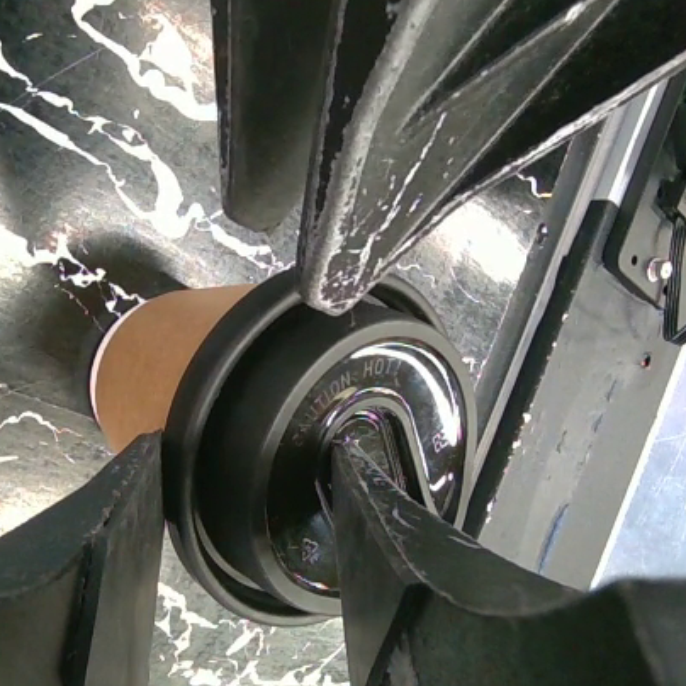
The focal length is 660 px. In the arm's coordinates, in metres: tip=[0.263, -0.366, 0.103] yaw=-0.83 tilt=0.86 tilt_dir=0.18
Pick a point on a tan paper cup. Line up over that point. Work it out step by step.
Tan paper cup: pixel (145, 355)
Going straight down, the gripper lands at: (253, 457)
Gap right in the image ≈ -0.009 m
Gap up in the image ≈ 0.018 m
Image right, in the arm's axes = (cos(yaw), sin(yaw)) = (cos(-0.83), sin(-0.83)) = (0.675, -0.738)
Image up, in the arm's axes = (-sin(yaw), cos(yaw)) = (0.738, 0.675)
Move = gap right * image right + gap up * image up = -0.009 * (0.675, -0.738) + 0.018 * (0.738, 0.675) = (0.007, 0.019) m
Goal = tip + move = (0.263, -0.366) + (0.007, 0.019) = (0.270, -0.347) m
Distance to move = sqrt(0.007^2 + 0.019^2) = 0.02025 m
Lined up before moving (within 0.02 m)? 0.02025 >= 0.02, so no
